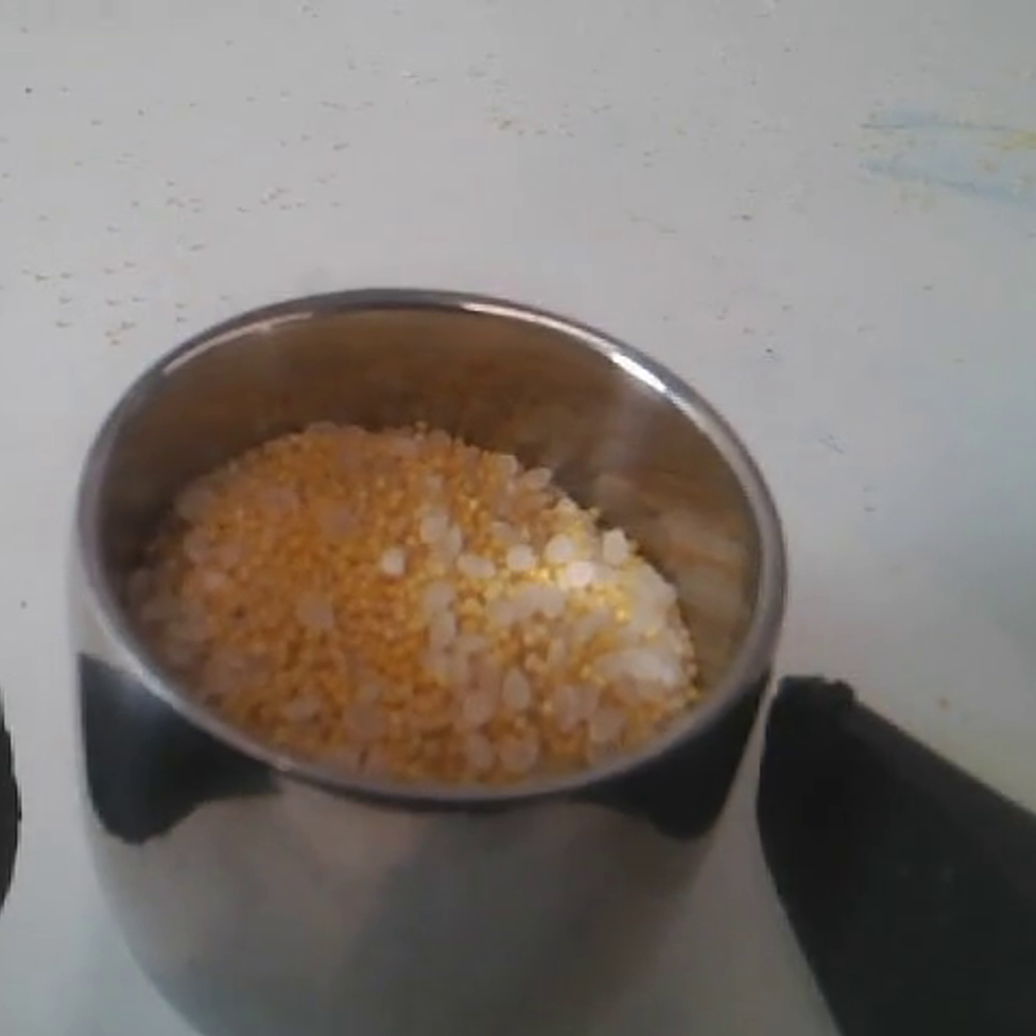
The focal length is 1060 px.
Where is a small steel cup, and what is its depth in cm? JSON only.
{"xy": [296, 896], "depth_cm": 8.9}
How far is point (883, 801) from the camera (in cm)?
9.3
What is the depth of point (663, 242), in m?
0.29
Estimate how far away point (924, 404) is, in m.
0.24
